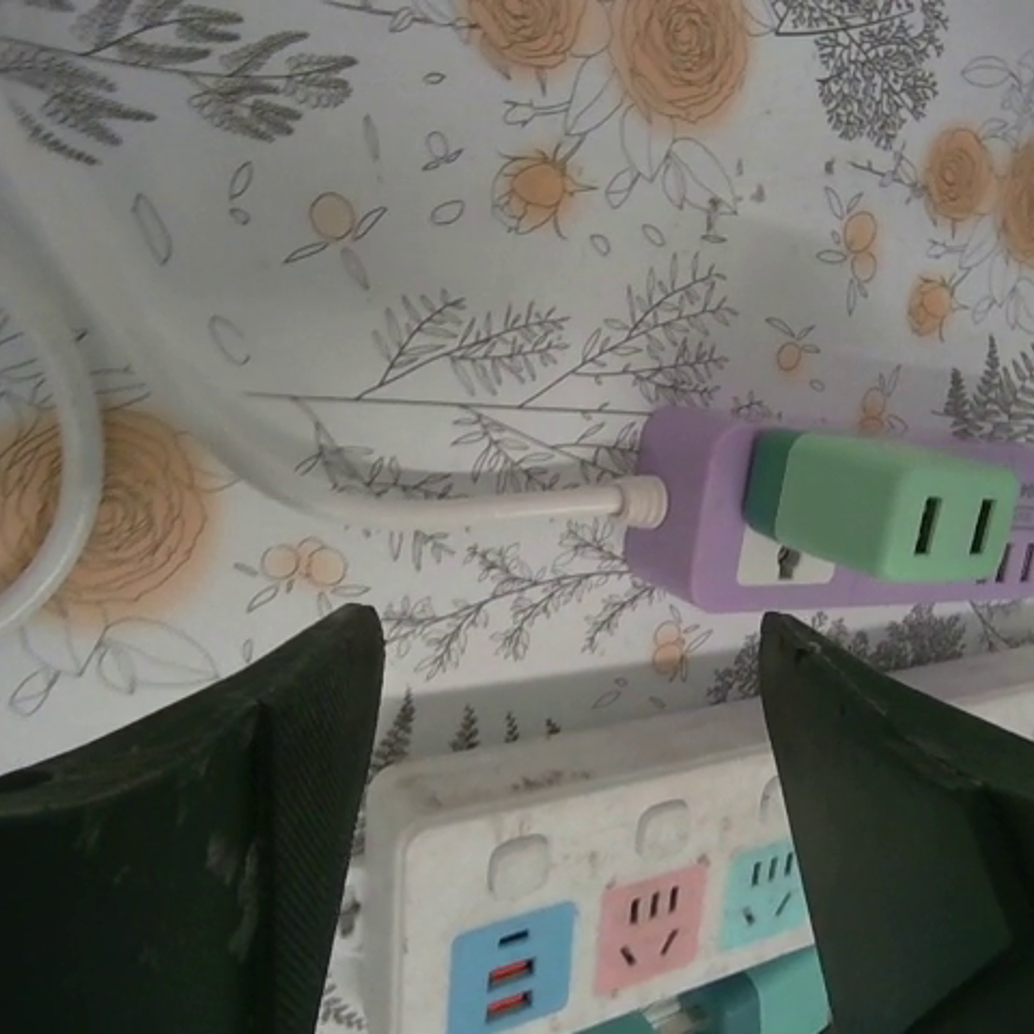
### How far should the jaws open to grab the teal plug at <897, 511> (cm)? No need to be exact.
3 cm

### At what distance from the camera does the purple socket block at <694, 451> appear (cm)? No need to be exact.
21 cm

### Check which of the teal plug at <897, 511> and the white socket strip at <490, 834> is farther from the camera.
the white socket strip

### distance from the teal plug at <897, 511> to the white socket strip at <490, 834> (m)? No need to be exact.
0.12 m

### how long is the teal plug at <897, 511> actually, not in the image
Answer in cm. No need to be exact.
6 cm

